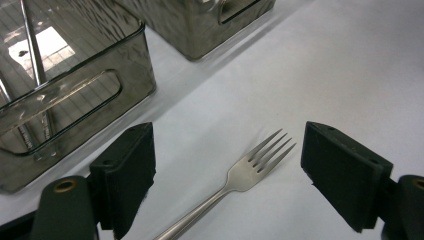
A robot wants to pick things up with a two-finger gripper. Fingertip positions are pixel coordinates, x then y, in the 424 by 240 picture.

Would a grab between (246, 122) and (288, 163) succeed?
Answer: Yes

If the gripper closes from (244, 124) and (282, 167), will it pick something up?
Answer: Yes

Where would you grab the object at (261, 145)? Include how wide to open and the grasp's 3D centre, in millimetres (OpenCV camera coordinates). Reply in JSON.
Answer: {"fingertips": [[257, 131], [276, 154]], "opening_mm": 26, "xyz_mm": [49, 20, 195]}

